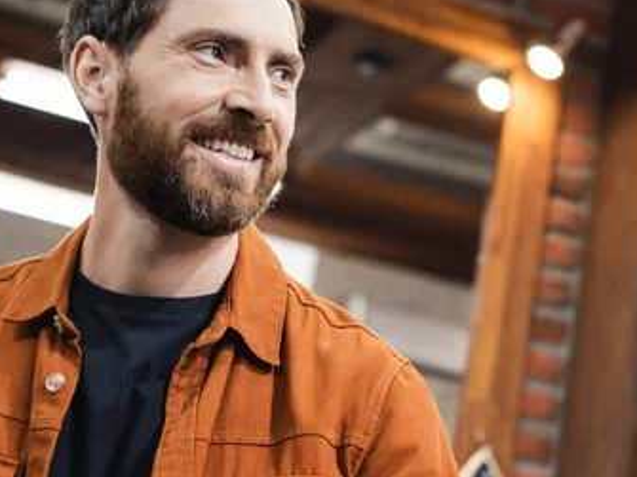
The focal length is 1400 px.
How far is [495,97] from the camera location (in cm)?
351

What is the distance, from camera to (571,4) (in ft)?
11.5

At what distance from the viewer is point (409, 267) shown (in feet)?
24.0

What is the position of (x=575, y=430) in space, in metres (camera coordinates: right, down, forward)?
(0.59, 0.44, 3.24)

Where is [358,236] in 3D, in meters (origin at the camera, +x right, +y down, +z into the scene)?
(0.19, -0.01, 6.79)

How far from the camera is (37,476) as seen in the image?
1400mm

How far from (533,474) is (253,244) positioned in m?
1.84

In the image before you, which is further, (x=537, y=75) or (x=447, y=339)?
(x=447, y=339)

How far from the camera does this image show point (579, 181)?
11.3 ft

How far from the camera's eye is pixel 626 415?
3125mm

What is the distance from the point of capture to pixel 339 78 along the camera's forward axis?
14.0 feet

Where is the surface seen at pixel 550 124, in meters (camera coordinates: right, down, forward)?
(0.56, -0.28, 3.41)

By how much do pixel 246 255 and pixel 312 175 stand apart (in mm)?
4664

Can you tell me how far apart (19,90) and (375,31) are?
2183 mm

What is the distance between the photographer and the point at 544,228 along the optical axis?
338cm

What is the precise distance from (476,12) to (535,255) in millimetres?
603

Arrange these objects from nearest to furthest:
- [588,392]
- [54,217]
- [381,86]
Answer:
1. [588,392]
2. [381,86]
3. [54,217]

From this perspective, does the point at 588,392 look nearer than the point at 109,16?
No

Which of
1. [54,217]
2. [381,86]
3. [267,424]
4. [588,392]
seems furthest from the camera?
[54,217]

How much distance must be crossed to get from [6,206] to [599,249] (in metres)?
5.25

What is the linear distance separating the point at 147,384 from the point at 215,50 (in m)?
0.37

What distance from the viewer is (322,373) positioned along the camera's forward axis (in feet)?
4.73

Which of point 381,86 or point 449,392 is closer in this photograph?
point 381,86
